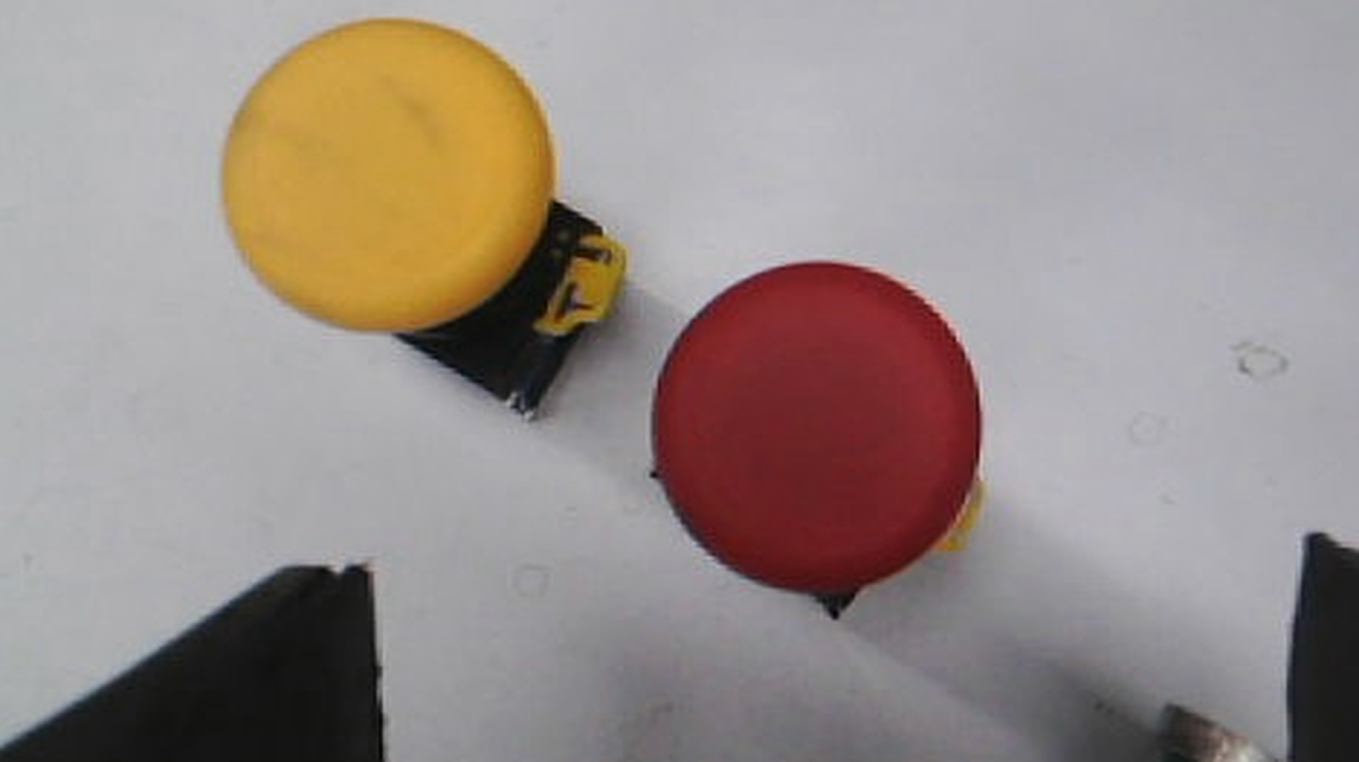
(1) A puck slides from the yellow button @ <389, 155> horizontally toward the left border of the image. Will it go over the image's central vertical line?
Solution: No.
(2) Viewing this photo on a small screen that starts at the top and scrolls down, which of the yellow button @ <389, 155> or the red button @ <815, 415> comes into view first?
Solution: The yellow button.
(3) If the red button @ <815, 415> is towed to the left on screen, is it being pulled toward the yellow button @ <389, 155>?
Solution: Yes.
